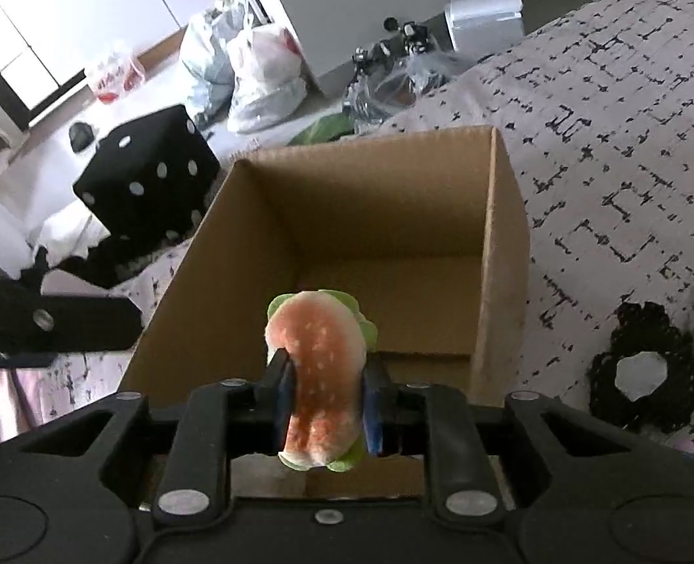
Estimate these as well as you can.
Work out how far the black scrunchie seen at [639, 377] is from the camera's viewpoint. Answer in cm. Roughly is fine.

20

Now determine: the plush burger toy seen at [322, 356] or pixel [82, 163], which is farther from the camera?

pixel [82, 163]

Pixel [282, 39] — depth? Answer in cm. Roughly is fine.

123

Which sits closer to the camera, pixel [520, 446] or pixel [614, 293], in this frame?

pixel [520, 446]

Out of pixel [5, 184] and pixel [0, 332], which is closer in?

pixel [0, 332]

